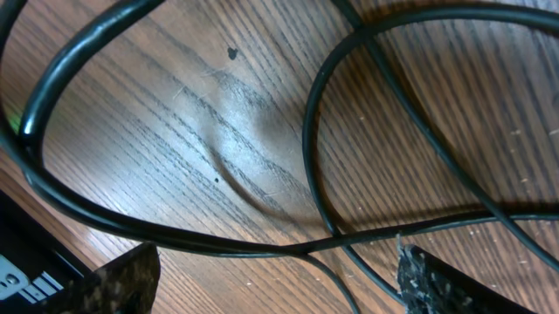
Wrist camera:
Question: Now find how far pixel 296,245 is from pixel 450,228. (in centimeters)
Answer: 6.5

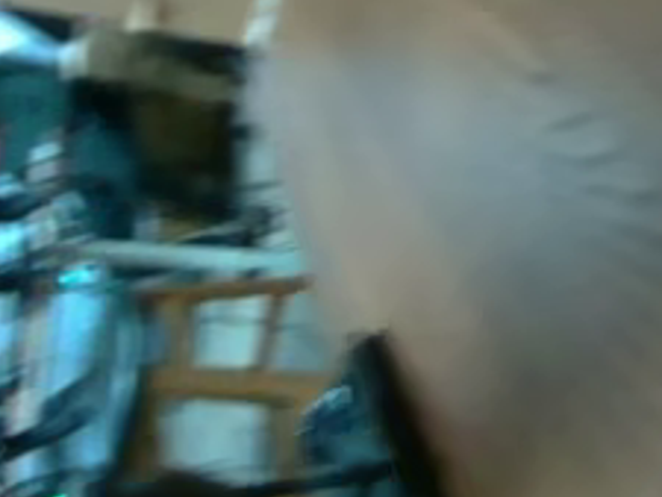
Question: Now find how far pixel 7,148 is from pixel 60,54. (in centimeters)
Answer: 41.2

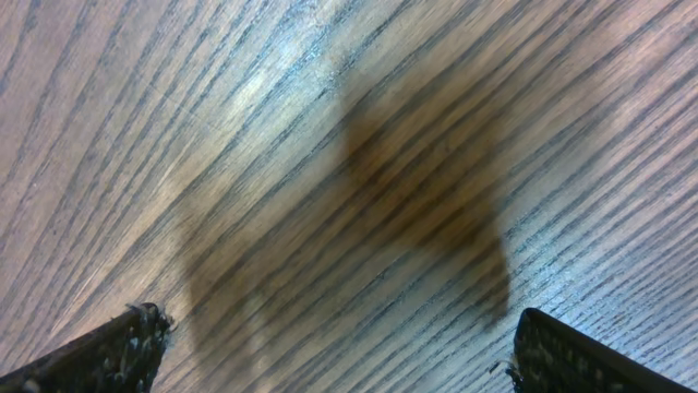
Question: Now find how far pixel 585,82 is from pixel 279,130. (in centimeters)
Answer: 7.7

